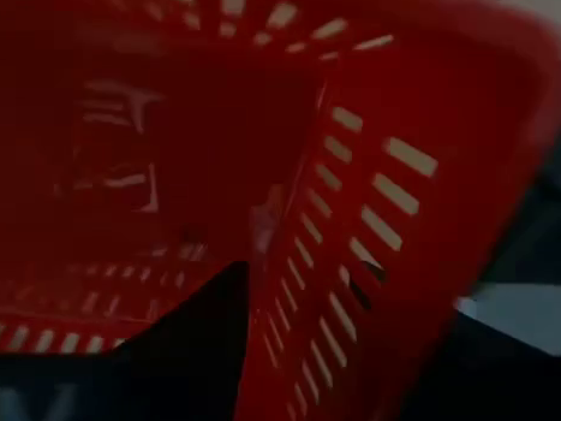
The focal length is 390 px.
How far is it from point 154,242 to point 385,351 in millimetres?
91

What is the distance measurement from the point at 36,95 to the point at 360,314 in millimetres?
113

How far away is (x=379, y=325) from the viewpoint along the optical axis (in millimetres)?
83

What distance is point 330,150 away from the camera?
0.12m

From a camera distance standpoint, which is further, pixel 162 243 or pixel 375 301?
pixel 162 243

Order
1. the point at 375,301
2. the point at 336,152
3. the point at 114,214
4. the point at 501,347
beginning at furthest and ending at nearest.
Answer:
the point at 114,214, the point at 336,152, the point at 375,301, the point at 501,347

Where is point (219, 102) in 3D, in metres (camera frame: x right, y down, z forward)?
(-0.019, -0.034, 0.123)

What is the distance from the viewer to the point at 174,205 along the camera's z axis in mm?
136

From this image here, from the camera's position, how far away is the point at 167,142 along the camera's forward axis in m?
0.13

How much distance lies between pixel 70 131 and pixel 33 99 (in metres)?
0.01

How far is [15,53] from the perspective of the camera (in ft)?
0.36

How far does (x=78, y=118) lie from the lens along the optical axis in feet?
0.39

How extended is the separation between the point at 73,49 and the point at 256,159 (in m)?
0.06

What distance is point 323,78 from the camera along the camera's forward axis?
0.401 feet

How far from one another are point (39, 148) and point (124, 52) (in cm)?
4.3

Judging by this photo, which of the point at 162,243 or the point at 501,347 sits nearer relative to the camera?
the point at 501,347

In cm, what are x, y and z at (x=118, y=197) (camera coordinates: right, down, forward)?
(-5.6, -0.4, 13.2)

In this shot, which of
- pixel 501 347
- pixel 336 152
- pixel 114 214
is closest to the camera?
pixel 501 347

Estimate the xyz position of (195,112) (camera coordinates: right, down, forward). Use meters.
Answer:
(-0.027, -0.031, 0.123)

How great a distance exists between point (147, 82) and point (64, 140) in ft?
0.11

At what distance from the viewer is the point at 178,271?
5.68 inches

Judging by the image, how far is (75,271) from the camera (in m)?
0.14
